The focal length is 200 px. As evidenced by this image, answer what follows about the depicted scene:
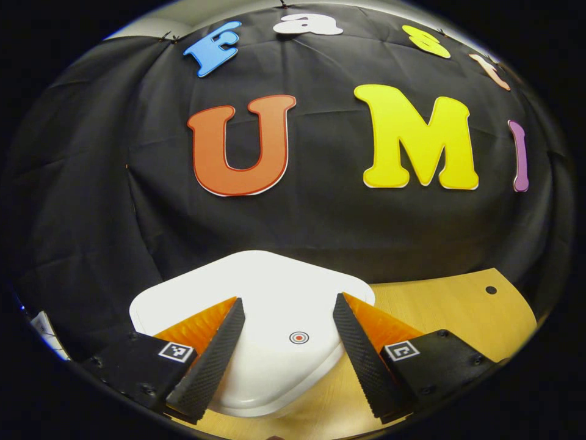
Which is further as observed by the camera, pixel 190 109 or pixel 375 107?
pixel 190 109

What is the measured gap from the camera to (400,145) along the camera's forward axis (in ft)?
1.203

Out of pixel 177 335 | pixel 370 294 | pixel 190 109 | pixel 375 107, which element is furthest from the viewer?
pixel 190 109

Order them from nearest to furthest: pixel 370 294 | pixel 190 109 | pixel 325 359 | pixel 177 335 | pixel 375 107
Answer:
1. pixel 177 335
2. pixel 325 359
3. pixel 370 294
4. pixel 375 107
5. pixel 190 109

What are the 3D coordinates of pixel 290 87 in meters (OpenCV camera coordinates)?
(-0.006, -0.380, 0.387)

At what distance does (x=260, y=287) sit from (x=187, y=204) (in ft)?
1.335

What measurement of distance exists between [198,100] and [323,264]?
0.633 meters

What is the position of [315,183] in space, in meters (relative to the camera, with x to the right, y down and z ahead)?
(0.050, -0.094, 0.427)

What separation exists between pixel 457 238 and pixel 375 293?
0.306 metres

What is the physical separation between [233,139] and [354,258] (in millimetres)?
453

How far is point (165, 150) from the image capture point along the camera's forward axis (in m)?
0.431

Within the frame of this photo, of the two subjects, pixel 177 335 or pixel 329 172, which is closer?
pixel 177 335

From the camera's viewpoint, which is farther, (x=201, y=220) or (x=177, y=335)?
(x=201, y=220)

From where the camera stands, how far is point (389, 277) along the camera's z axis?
1.658ft

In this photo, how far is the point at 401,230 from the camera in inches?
16.89

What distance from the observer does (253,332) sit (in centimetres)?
12.5

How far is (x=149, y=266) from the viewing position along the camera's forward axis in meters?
0.541

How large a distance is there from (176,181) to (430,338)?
579mm

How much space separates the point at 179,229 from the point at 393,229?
587mm

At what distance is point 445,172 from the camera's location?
355 mm

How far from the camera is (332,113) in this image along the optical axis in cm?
38.2

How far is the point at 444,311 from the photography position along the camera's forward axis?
1.158ft

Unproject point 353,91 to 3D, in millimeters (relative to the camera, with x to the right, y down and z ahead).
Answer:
(144, -349, 355)
